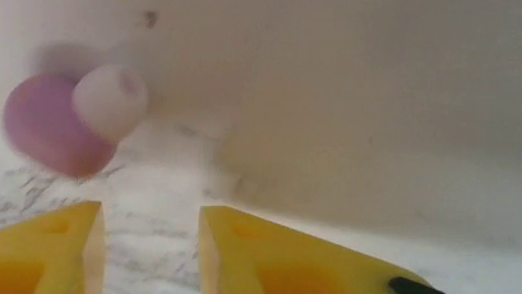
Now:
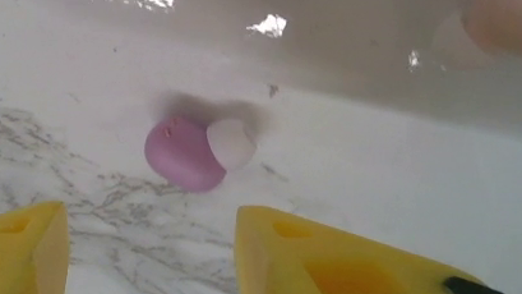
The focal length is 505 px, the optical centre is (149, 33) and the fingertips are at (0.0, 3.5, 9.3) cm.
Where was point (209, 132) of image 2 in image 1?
[81, 86]
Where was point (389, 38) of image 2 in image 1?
out of view
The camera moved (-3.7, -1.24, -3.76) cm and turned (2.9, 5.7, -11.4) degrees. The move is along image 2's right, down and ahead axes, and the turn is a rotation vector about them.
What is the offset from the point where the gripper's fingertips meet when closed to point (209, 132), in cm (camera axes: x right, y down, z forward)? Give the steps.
Same point in image 1: (81, 86)
Lens distortion: small
Corrected for the turn = (81, 86) rotated by (-2.9, -5.7, 11.4) degrees = (17, 93)
Shift in x = 17 - 209 = -192 px
Pixels from centre = 17 - 149 = -132 px
Depth = (focal length × move right - pixels from centre × move ahead) / shift = (505 × (-3.7) - (-132) × (-3.76)) / (-192) = (-1868.5 - 496.32) / (-192) = -2364.82 / (-192) = 12.3 cm
Right of the camera = (x - centre x) × depth / focal length = (209 - 149) × 12.3 / 505 = 1.5 cm
Down from the camera = (y - centre y) × depth / focal length = (132 - 33) × 12.3 / 505 = 2.4 cm
From the fingertips = (right, down, depth) - fingertips = (1.5, 2.4, 12.3) - (0.0, 3.5, 9.3) = (1.5, -1.1, 3.0) cm
Between the fingers? no
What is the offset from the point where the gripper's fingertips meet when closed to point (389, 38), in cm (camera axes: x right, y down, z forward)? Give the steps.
Same point in image 1: out of view, so can't triangulate
Depth by eye ≈ 10.3 cm
Right of the camera = (x - centre x) × depth / focal length = (389 - 149) × 10.3 / 505 = 4.9 cm
Down from the camera = (y - centre y) × depth / focal length = (38 - 33) × 10.3 / 505 = 0.1 cm
From the fingertips = (right, down, depth) - fingertips = (4.9, 0.1, 10.3) - (0.0, 3.5, 9.3) = (4.9, -3.4, 1.0) cm
Between the fingers? no
